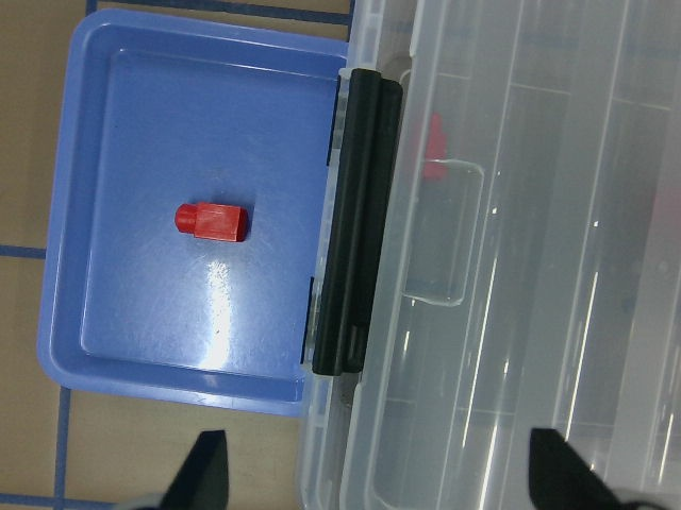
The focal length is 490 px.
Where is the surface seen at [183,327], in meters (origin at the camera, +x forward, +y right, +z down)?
(0.459, -0.150, 0.068)

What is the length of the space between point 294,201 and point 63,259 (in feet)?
0.682

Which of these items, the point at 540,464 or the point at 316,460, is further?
the point at 316,460

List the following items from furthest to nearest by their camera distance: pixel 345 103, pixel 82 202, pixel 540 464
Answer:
pixel 82 202 > pixel 345 103 > pixel 540 464

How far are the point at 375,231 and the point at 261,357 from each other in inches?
8.82

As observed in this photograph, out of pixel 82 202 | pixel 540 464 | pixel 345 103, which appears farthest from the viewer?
pixel 82 202

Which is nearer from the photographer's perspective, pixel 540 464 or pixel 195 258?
pixel 540 464

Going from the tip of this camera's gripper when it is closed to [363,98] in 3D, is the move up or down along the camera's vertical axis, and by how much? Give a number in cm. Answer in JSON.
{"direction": "up", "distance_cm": 14.9}

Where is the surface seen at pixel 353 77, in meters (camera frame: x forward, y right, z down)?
(0.284, 0.005, -0.103)

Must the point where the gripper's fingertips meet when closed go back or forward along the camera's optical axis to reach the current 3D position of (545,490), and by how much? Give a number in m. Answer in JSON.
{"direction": "back", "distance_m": 0.026}

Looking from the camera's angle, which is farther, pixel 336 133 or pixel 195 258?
pixel 195 258

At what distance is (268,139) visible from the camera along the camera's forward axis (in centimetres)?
45.3

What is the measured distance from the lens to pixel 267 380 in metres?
0.460

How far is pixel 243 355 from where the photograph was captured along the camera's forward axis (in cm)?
46.1

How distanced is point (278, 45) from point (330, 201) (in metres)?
0.202

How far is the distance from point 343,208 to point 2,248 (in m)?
0.356

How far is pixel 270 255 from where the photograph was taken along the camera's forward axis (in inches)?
18.03

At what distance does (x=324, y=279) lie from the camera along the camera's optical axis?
0.956 feet

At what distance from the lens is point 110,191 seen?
452 millimetres

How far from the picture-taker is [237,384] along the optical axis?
0.452m

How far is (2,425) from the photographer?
0.459m

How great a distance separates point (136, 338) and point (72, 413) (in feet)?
0.308

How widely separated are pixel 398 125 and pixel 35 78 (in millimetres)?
357

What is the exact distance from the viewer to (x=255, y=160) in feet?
1.488

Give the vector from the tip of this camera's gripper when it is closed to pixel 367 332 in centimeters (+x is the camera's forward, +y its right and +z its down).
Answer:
(13.7, 0.2, -1.2)

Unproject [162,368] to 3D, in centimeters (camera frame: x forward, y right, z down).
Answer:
(45.6, -16.9, 10.5)

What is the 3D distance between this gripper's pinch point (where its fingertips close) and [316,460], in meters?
0.151
